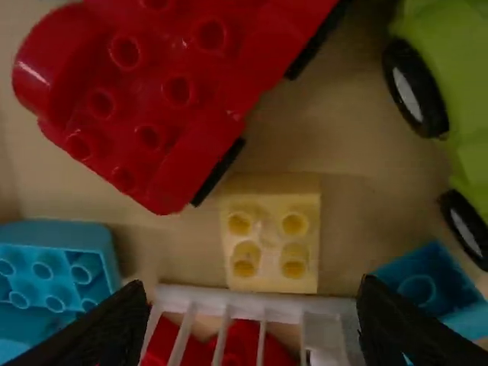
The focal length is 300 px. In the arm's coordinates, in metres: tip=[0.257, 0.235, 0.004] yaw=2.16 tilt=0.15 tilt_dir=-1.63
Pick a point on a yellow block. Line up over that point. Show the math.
Yellow block: at (271, 232)
Going straight down, the gripper lands at: (254, 282)
Gap right in the image ≈ 0.006 m
Gap up in the image ≈ 0.019 m
Image right, in the arm's axes = (cos(yaw), sin(yaw)) = (cos(2.16), sin(2.16)) = (-0.556, 0.831)
Image up, in the arm's axes = (-sin(yaw), cos(yaw)) = (-0.831, -0.556)
Move = gap right * image right + gap up * image up = 0.006 * (-0.556, 0.831) + 0.019 * (-0.831, -0.556) = (-0.019, -0.006) m
Target = tip + move = (0.257, 0.235) + (-0.019, -0.006) = (0.238, 0.229) m
Distance to move = sqrt((-0.019)^2 + (-0.006)^2) = 0.01992 m
Lined up before the move (within 0.02 m)? 0.01992 < 0.02, so yes
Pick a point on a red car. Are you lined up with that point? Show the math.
Red car: at (176, 99)
Going straight down, the gripper lands at: (254, 282)
Gap right in the image ≈ -0.020 m
Gap up in the image ≈ 0.059 m
Image right, in the arm's axes = (cos(yaw), sin(yaw)) = (cos(2.16), sin(2.16)) = (-0.556, 0.831)
Image up, in the arm's axes = (-sin(yaw), cos(yaw)) = (-0.831, -0.556)
Move = gap right * image right + gap up * image up = -0.020 * (-0.556, 0.831) + 0.059 * (-0.831, -0.556) = (-0.038, -0.049) m
Target = tip + move = (0.257, 0.235) + (-0.038, -0.049) = (0.219, 0.186) m
Distance to move = sqrt((-0.038)^2 + (-0.049)^2) = 0.062 m
Lined up (within 0.02 m)? 0.062 >= 0.02, so no
